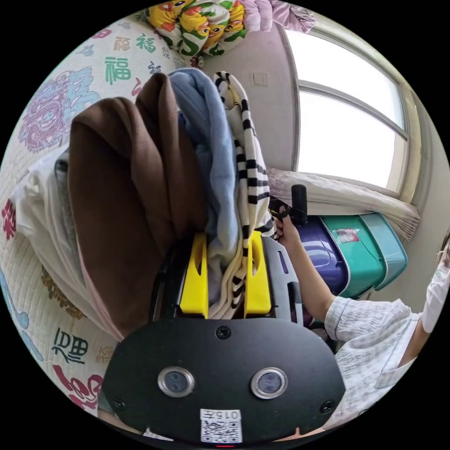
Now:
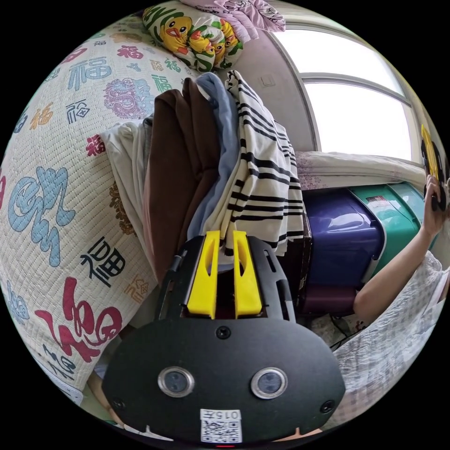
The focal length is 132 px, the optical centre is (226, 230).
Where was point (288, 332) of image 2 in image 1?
on the gripper
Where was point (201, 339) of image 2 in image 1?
on the gripper
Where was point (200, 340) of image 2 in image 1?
on the gripper
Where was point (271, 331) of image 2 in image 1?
on the gripper
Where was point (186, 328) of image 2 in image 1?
on the gripper
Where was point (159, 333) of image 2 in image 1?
on the gripper
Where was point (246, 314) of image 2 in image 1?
on the gripper
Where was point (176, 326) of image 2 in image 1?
on the gripper
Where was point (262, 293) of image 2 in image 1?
on the gripper
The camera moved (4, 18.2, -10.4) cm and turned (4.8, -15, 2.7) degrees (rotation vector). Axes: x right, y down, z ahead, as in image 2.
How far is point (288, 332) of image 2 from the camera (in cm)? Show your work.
Same point in image 1: it moves with the camera, so can't triangulate
Depth ≈ 4.3 cm
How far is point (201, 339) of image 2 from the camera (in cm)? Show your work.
Same point in image 1: it moves with the camera, so can't triangulate
Depth ≈ 4.3 cm
